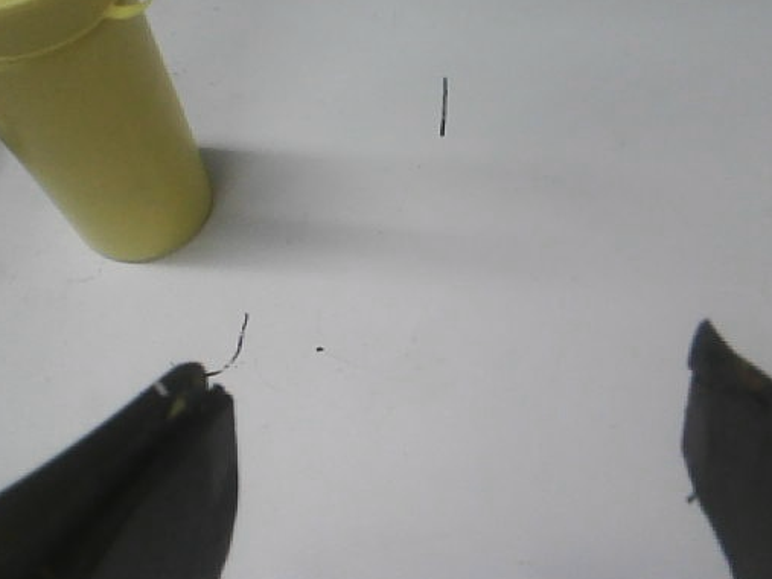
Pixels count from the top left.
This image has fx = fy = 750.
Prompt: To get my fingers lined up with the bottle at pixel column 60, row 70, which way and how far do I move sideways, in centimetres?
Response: 11.9 centimetres left

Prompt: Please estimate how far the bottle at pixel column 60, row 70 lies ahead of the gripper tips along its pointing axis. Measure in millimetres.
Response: 130 millimetres

